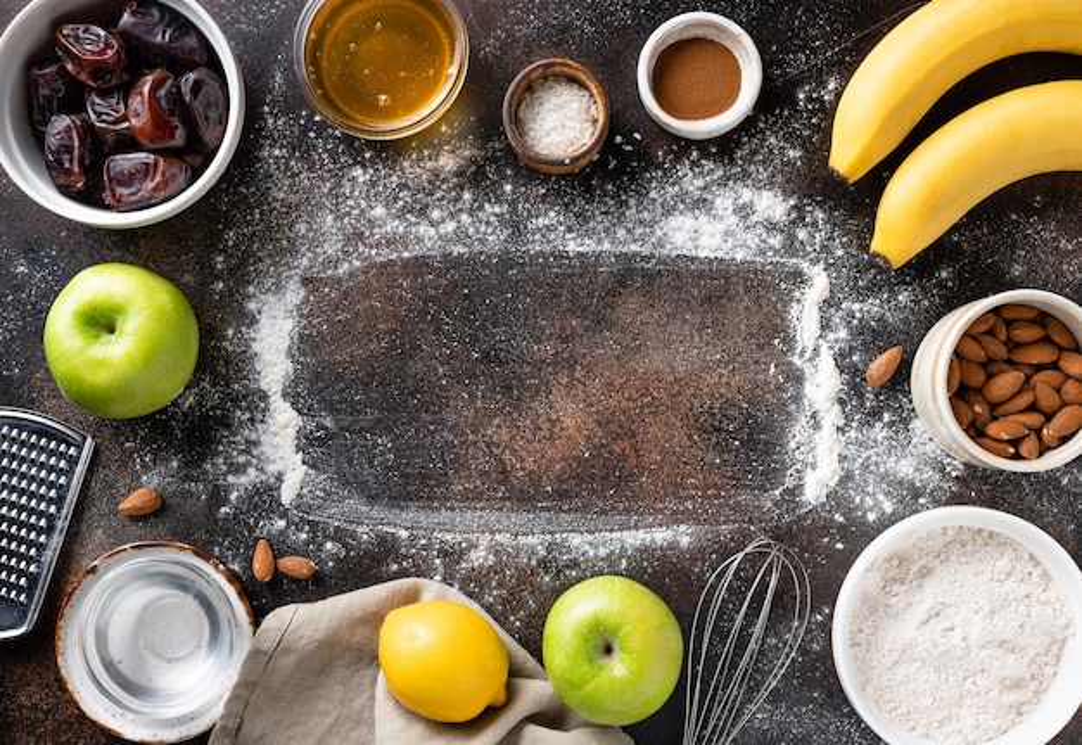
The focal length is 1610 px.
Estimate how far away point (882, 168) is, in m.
0.85
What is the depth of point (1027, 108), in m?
0.81
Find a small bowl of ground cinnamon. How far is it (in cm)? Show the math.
Position in the image: (699, 75)
Endpoints: (678, 135), (719, 16)
Span in the image = √((719 - 678)² + (135 - 16)²) = 126 px
Real span ≈ 6.6 cm
Distance from the camera = focal length × real span / span in the image = 1610 × 6.6 / 126 = 84.3 cm
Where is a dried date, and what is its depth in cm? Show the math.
Position in the image: (144, 180)
Endpoints: (104, 185), (190, 171)
Span in the image = √((190 - 104)² + (185 - 171)²) = 87 px
Real span ≈ 4.4 cm
Distance from the camera = focal length × real span / span in the image = 1610 × 4.4 / 87 = 81.4 cm
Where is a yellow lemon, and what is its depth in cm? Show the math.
Position in the image: (443, 661)
Endpoints: (384, 621), (505, 700)
Span in the image = √((505 - 384)² + (700 - 621)²) = 145 px
Real span ≈ 7.0 cm
Distance from the camera = focal length × real span / span in the image = 1610 × 7.0 / 145 = 77.7 cm
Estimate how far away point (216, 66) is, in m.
0.82
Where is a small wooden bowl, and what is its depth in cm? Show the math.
Position in the image: (514, 116)
Endpoints: (550, 59), (559, 173)
Span in the image = √((559 - 550)² + (173 - 59)²) = 114 px
Real span ≈ 5.8 cm
Distance from the camera = focal length × real span / span in the image = 1610 × 5.8 / 114 = 81.9 cm
